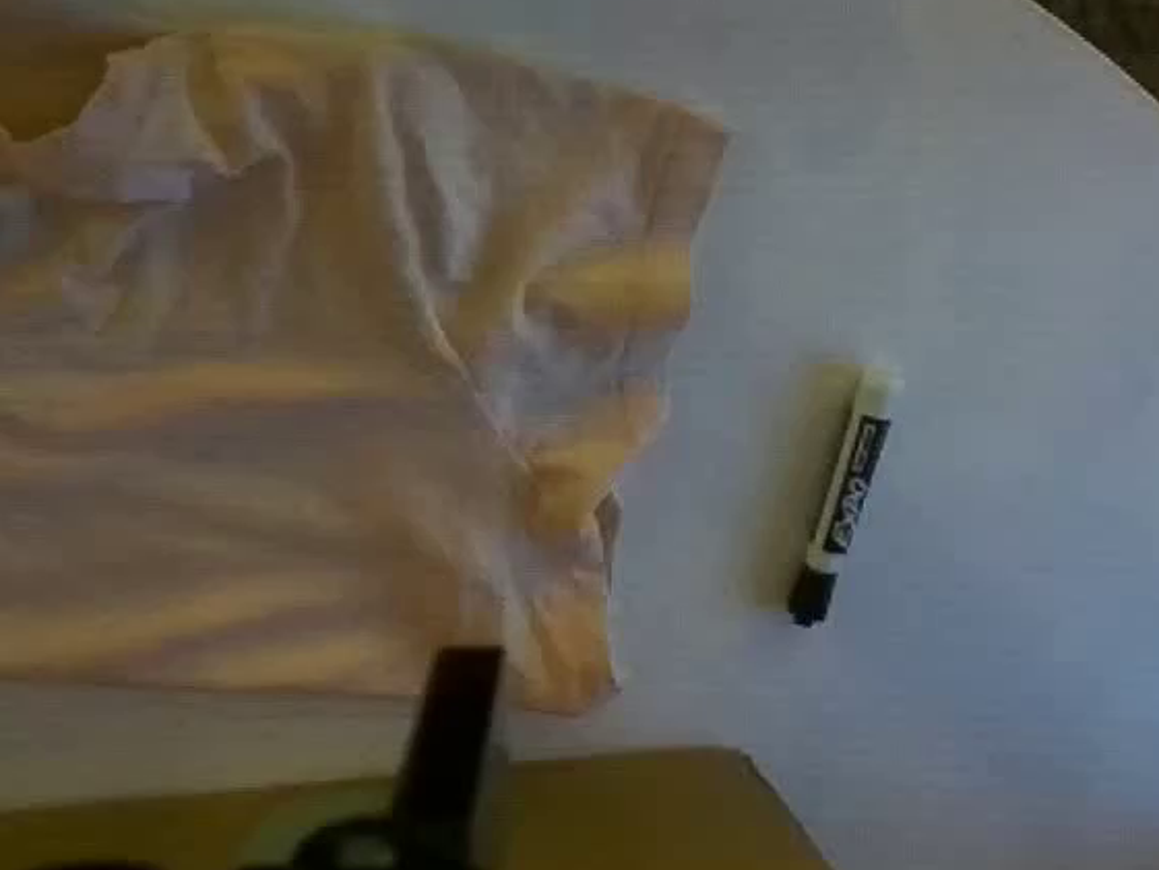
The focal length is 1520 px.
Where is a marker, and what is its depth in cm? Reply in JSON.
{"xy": [833, 501], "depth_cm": 67.3}
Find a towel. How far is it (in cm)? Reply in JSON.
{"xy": [50, 358], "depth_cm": 55.5}
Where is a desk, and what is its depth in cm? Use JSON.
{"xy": [1081, 234], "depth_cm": 66.0}
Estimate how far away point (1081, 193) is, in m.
0.65
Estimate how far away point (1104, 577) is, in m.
0.73
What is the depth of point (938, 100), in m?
0.62
